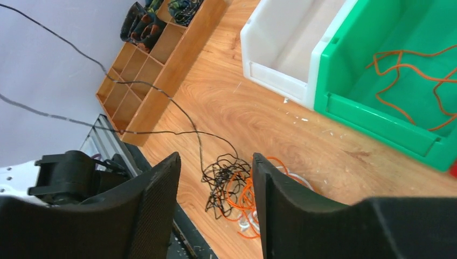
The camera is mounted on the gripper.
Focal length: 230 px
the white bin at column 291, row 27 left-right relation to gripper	right
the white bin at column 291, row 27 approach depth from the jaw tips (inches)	9.7
